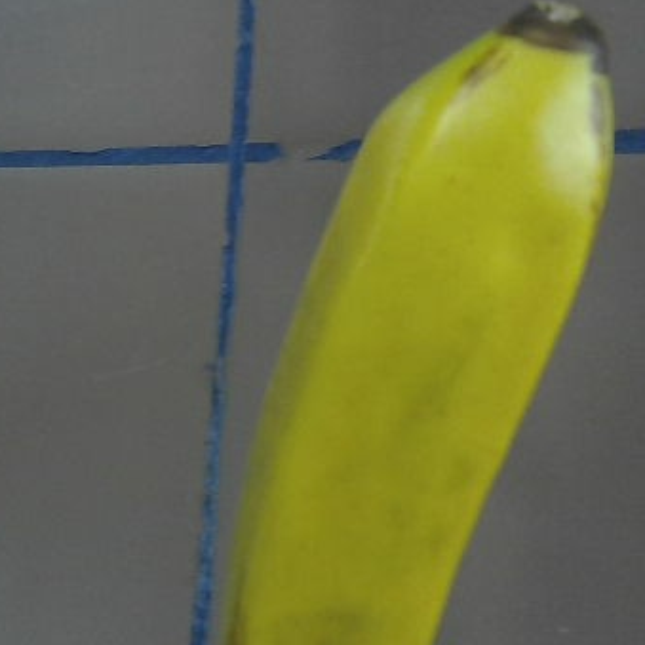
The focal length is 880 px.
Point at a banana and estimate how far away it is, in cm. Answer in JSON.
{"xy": [444, 274], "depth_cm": 10.7}
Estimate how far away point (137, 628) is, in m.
0.444
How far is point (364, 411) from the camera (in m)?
0.111
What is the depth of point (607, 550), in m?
0.345
